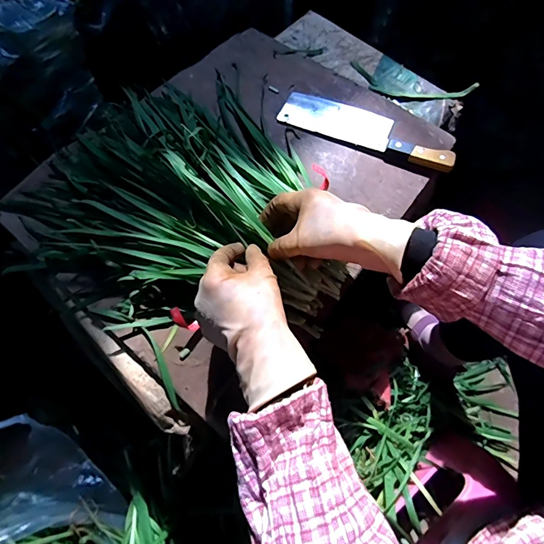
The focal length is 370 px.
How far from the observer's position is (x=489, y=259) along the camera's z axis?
0.30m

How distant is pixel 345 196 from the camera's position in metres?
0.51

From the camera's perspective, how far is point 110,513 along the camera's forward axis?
0.60m

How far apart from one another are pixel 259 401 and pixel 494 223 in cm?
89.6

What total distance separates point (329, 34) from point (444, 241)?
0.51 m

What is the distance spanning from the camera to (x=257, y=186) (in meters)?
0.46

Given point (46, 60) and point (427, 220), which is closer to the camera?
point (427, 220)

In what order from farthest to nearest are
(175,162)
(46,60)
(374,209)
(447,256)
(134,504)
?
1. (134,504)
2. (46,60)
3. (374,209)
4. (175,162)
5. (447,256)

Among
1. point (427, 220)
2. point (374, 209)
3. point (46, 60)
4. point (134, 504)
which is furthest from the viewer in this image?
point (134, 504)

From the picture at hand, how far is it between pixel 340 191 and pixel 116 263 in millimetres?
313

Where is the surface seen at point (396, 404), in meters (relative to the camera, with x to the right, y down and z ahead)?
(0.226, 0.234, 0.685)

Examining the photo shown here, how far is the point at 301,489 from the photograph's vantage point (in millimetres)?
284

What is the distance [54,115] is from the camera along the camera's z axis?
1.911ft

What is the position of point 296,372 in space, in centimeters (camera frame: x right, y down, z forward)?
(2.1, 8.4, 32.6)

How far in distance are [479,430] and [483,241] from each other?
58.2cm

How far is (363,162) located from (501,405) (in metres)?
0.58

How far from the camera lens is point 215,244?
0.43 m

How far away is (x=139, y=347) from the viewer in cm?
46.7

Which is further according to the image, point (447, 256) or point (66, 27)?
point (66, 27)

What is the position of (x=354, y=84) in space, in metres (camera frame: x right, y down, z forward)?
(0.138, -0.313, 0.575)

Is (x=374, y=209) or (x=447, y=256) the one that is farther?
(x=374, y=209)

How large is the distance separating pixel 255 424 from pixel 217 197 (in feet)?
0.80

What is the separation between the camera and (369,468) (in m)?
0.67
